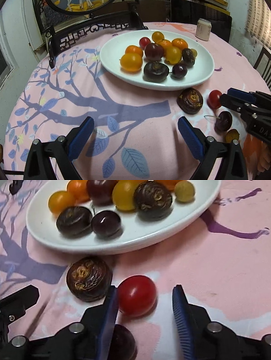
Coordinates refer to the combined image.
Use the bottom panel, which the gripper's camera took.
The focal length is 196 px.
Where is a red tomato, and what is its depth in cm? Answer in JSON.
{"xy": [136, 294], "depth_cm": 13.3}
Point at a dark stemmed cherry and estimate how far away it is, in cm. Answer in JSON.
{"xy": [121, 346], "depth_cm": 10.9}
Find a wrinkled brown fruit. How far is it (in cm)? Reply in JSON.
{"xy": [89, 278], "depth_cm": 15.3}
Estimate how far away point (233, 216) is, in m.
0.201
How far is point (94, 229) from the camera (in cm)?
18.9
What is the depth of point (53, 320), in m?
0.148
